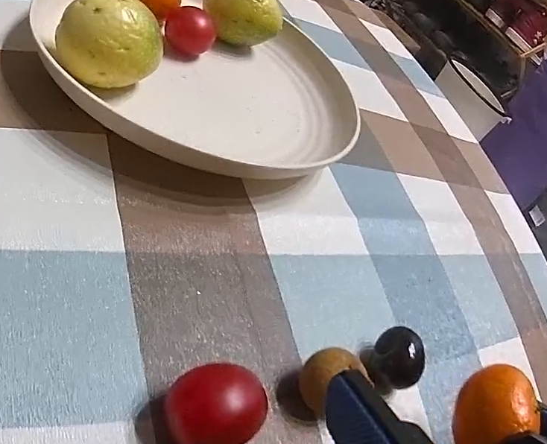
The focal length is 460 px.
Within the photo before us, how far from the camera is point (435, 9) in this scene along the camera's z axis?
157.4 cm

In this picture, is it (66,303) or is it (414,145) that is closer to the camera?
(66,303)

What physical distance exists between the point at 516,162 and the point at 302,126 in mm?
1269

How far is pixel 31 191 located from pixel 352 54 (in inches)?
13.27

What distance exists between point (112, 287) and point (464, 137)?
0.396 metres

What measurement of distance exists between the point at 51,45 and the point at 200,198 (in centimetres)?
10.8

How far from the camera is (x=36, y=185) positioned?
0.162m

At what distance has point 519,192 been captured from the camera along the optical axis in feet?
4.302

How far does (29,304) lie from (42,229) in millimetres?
32

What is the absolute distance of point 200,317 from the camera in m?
0.166

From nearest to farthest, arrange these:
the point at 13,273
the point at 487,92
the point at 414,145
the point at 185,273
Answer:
the point at 13,273, the point at 185,273, the point at 414,145, the point at 487,92

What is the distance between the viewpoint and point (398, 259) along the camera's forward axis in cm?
25.1

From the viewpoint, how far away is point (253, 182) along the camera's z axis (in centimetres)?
22.5

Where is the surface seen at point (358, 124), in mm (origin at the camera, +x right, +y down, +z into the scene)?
(51, -55, 259)

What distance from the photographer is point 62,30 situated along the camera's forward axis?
17.7cm

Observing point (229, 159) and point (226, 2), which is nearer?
point (229, 159)

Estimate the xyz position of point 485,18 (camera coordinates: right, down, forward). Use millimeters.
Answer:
(762, -659, 1321)

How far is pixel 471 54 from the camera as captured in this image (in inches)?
57.86

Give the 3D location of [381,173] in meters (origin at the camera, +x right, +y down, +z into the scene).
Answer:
(0.073, -0.031, 0.297)

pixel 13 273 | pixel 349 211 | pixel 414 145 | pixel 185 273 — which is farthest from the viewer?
pixel 414 145

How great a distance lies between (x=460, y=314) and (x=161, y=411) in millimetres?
190

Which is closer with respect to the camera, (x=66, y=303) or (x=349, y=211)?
(x=66, y=303)

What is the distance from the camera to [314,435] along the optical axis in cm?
16.1
